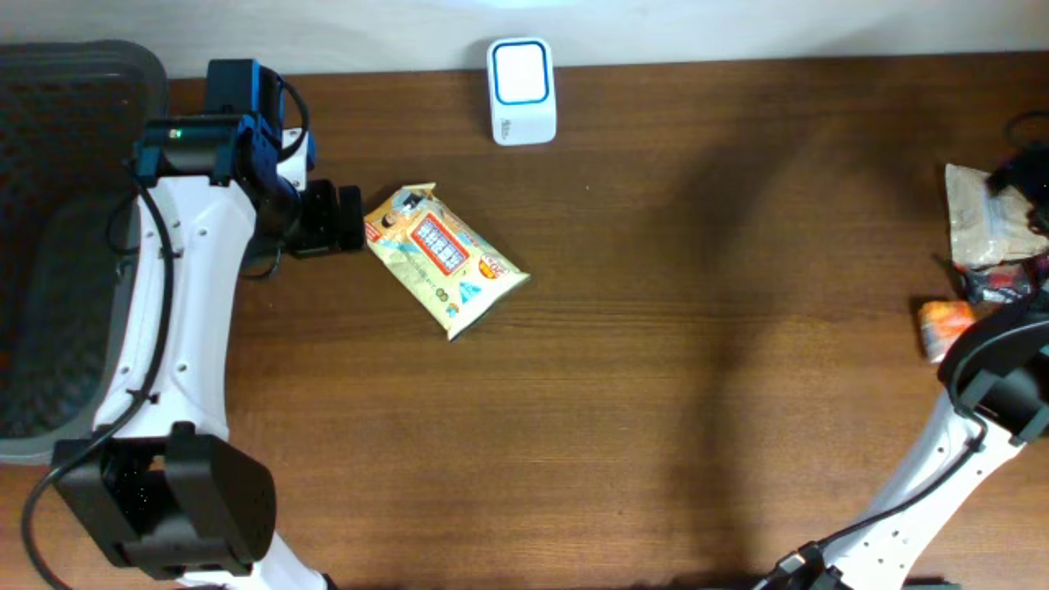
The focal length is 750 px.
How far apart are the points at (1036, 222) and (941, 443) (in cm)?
32.4
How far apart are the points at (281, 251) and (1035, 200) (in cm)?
76.8
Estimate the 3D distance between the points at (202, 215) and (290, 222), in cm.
16.2
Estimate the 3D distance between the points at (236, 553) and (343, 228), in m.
0.333
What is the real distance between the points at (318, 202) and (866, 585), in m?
0.607
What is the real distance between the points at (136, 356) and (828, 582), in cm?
59.9
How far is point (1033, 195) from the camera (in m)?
0.785
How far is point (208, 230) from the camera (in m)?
0.490
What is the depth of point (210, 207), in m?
0.494
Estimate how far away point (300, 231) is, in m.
0.681
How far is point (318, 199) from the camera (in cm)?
69.9
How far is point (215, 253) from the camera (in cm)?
49.0
